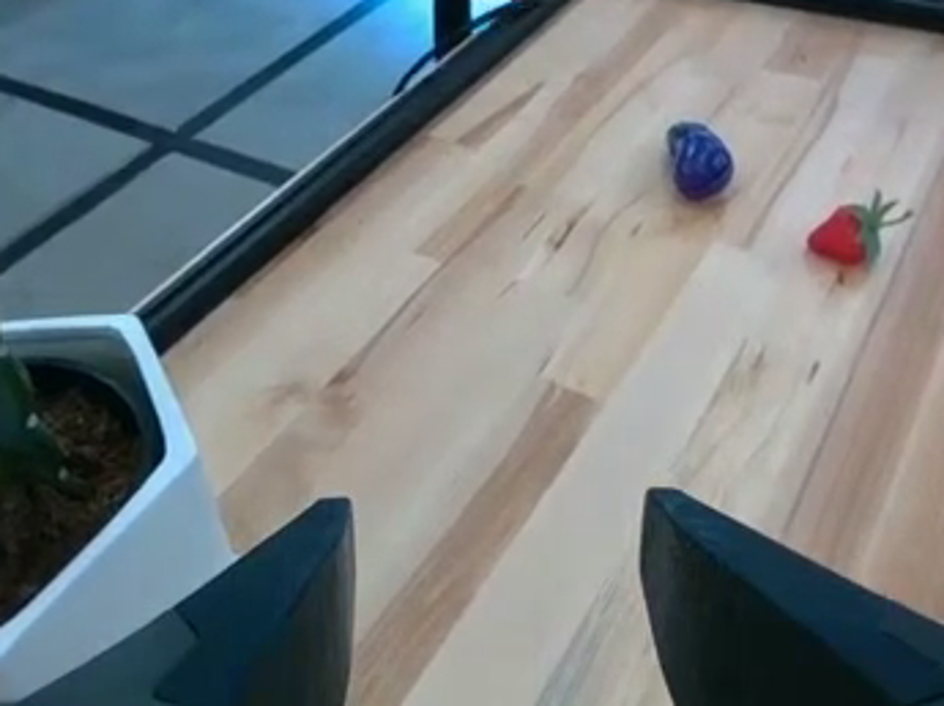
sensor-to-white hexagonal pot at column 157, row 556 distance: 10.3 inches
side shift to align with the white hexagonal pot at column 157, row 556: 3.4 inches to the left
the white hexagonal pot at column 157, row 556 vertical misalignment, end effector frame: 3.3 inches down
